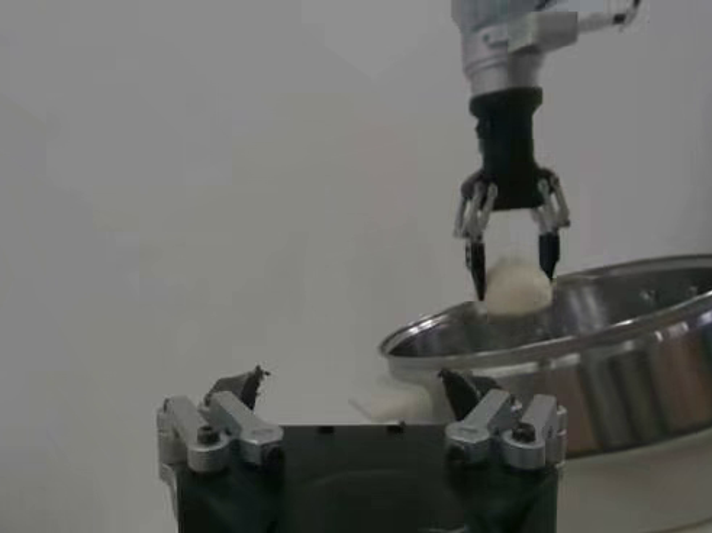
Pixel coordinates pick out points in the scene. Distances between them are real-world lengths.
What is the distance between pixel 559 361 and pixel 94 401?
62.5 cm

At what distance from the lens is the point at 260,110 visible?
2.322ft

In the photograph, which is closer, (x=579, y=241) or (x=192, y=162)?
(x=192, y=162)

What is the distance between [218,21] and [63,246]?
39.8 cm

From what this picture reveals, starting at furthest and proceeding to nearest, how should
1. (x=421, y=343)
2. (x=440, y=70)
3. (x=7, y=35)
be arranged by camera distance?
(x=440, y=70) > (x=7, y=35) > (x=421, y=343)

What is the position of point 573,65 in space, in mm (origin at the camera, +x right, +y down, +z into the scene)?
(383, -355, 865)

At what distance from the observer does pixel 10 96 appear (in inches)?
24.47

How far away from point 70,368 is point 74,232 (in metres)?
0.19

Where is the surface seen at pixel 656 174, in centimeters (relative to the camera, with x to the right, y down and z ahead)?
(55.0, -16.9, 90.6)

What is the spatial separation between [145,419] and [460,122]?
0.67m

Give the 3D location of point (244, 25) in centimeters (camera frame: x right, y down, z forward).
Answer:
(-16.8, -36.1, 70.3)

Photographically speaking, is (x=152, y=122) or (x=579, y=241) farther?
(x=579, y=241)

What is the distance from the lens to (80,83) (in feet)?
2.11

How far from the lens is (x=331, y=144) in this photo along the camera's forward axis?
2.406 feet

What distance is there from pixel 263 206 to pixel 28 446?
18.60 inches

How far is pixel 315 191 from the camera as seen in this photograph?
2.380 ft

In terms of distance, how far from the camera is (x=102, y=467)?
0.65 metres

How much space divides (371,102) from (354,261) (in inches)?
9.89

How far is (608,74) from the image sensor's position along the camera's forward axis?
0.88m

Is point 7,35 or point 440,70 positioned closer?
point 7,35

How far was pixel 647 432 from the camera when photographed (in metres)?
0.28

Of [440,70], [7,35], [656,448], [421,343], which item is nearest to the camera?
[656,448]

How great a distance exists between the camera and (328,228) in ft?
2.39
